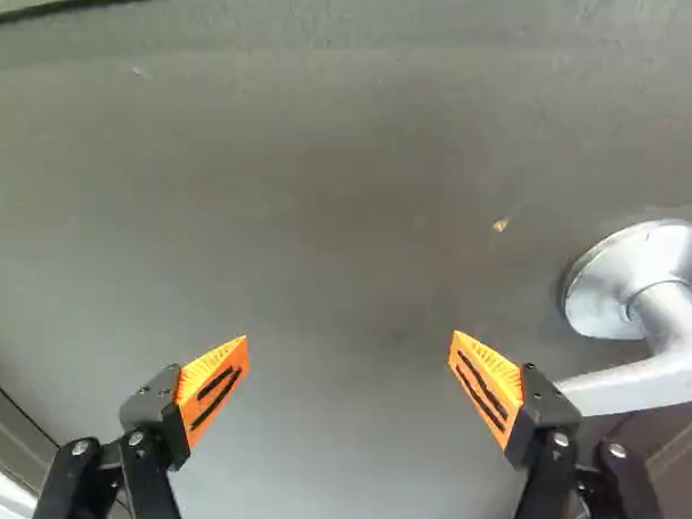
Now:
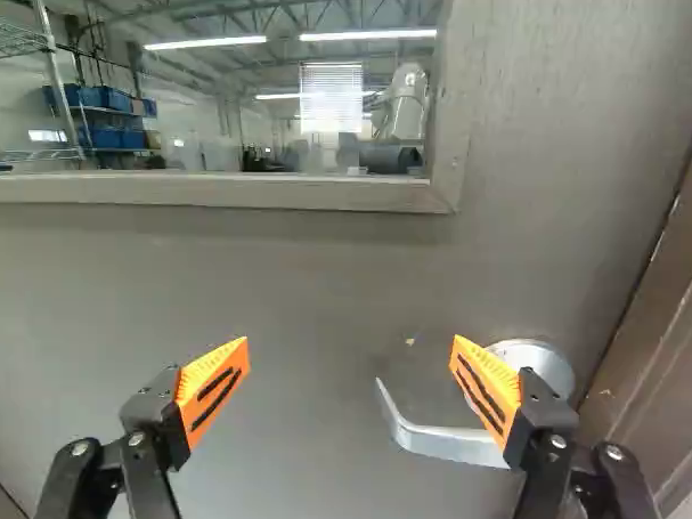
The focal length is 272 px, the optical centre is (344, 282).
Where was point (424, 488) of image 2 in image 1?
[461, 432]
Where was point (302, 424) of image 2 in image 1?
[319, 355]
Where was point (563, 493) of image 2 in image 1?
on the gripper
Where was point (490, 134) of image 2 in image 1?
out of view
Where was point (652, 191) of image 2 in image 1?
out of view
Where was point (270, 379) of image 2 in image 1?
[279, 297]
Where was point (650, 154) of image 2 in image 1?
out of view
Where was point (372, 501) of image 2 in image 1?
[397, 442]
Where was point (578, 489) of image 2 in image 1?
on the gripper
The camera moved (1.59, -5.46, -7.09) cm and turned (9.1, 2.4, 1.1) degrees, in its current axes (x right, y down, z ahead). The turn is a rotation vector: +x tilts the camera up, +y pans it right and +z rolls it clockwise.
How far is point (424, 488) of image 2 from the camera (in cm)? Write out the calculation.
In image 1: (461, 432)
Lens distortion: small
Without the rotation = (461, 432) rotated by (-9.1, -2.4, -1.1) degrees = (463, 488)
Disparity in x = 463 − 424 = 39 px
Pixels from centre = 463 − 344 = 119 px
Depth = (focal length × move right − pixels from centre × move ahead) / disparity = (272 × 1.59 − 119 × (-7.09)) / 39 = (432.48 − (-843.71)) / 39 = 1276.19 / 39 = 32.7 cm
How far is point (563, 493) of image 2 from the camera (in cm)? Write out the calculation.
In image 1: it moves with the camera, so can't triangulate
Depth by eye ≈ 8.7 cm
